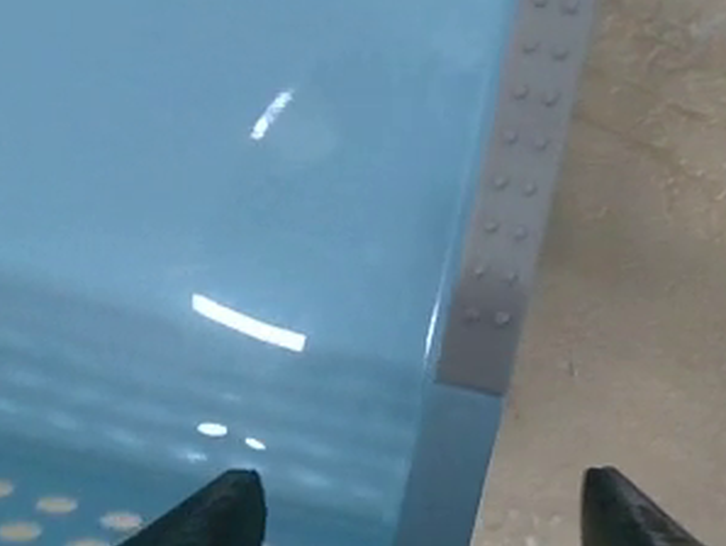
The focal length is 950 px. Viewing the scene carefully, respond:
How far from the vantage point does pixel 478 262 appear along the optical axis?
13.4 centimetres

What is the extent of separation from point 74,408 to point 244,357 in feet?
0.144

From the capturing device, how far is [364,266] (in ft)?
0.720

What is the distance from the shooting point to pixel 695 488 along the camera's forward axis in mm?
212

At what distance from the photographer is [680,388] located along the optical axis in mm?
211

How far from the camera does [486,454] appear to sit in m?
0.136

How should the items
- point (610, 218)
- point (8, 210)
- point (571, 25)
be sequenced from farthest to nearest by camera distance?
point (8, 210)
point (610, 218)
point (571, 25)

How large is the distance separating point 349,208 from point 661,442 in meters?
0.090

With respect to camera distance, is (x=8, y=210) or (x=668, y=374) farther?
(x=8, y=210)

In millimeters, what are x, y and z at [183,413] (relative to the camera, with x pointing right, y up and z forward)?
(-42, -33, 230)

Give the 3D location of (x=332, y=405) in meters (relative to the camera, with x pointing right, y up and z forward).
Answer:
(-0.007, -0.031, 0.223)

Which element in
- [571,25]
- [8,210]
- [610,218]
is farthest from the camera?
[8,210]

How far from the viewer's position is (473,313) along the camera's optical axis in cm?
13.4

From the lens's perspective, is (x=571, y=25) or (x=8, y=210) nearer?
(x=571, y=25)

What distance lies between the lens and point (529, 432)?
21.7cm

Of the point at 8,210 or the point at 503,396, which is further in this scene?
the point at 8,210

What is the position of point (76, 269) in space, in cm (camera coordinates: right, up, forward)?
(-6.6, 0.0, 23.1)

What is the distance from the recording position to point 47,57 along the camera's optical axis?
22.9 cm

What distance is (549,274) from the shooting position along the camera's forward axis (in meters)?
0.214

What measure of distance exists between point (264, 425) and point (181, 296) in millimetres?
36

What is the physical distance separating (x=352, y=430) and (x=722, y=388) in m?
0.086

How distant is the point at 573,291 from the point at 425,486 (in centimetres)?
8.9

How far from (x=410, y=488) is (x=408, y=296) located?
0.274 feet
